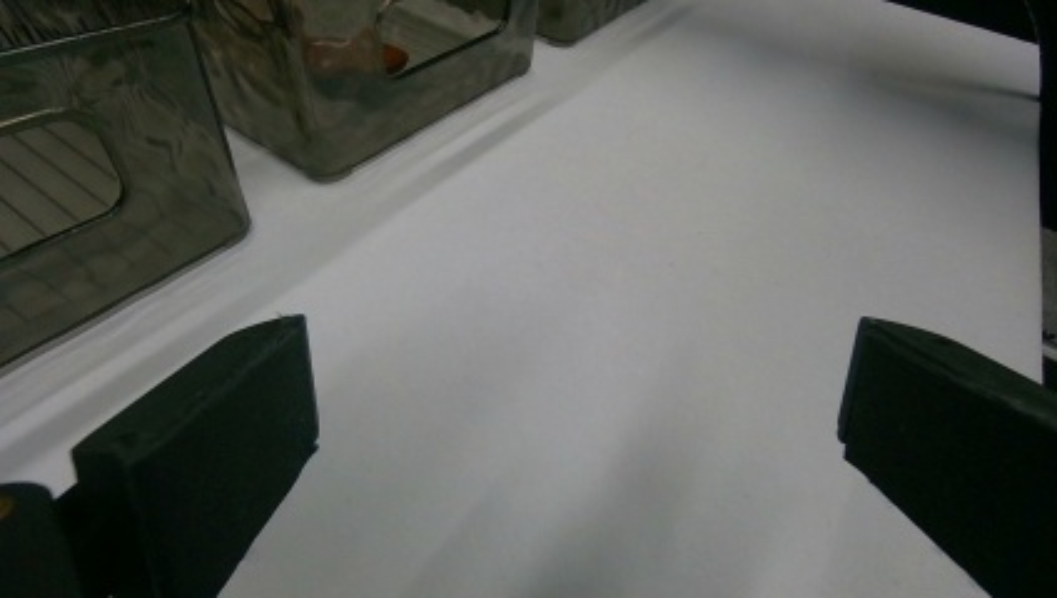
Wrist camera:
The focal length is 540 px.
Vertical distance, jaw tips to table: 0.05 m
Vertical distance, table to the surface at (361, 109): 0.03 m
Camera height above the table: 0.14 m
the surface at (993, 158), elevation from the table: 0.00 m
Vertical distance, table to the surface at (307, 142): 0.02 m
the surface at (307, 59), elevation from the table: 0.05 m
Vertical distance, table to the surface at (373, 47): 0.05 m
